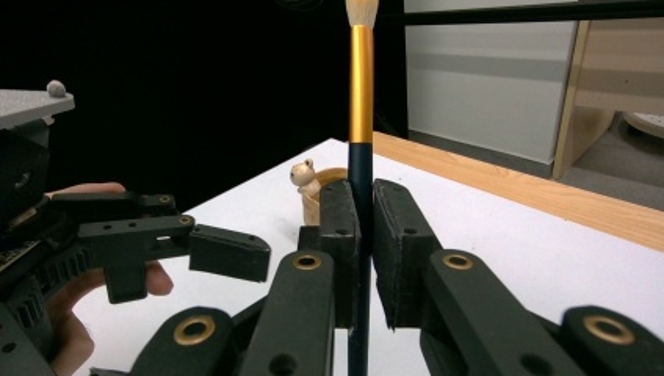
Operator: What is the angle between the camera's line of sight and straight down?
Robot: roughly 59 degrees
